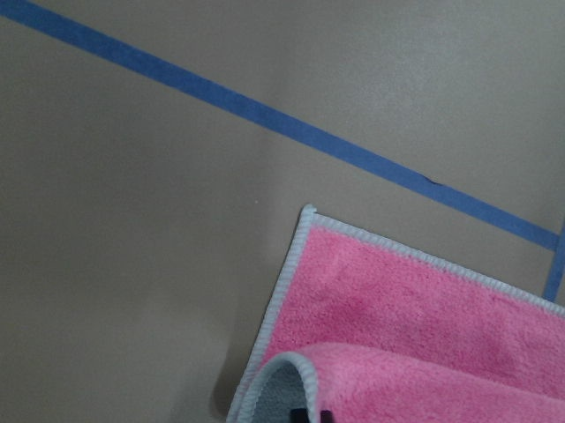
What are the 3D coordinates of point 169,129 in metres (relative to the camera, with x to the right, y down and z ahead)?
(-0.052, -0.039, 0.188)

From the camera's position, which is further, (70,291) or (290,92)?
(290,92)

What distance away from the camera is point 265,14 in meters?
0.20

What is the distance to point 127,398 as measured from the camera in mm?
185

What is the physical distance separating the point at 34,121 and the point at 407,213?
0.18 m

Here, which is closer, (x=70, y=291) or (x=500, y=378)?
(x=70, y=291)

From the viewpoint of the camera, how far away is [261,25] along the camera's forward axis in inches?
7.78

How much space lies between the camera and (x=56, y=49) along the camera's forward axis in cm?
17.6

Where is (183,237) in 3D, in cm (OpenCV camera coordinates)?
(-4.6, 1.1, 19.0)

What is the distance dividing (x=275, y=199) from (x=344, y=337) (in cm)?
7.8

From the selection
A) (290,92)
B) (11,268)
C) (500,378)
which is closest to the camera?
(11,268)

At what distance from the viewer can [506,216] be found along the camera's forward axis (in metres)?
0.23

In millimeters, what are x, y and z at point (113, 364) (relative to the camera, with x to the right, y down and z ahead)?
(-76, 68, 183)

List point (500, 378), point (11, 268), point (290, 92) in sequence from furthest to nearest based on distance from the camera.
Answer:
1. point (500, 378)
2. point (290, 92)
3. point (11, 268)

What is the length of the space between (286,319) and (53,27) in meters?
0.17

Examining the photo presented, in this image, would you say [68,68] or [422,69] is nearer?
[68,68]

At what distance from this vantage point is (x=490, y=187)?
0.755 feet

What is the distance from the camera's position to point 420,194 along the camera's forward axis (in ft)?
0.72

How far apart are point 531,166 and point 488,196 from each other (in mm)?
34

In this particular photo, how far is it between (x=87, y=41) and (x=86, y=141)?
44 mm

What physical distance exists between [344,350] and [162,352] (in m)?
0.09

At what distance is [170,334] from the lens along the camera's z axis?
0.19m

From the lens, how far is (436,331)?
0.22 metres
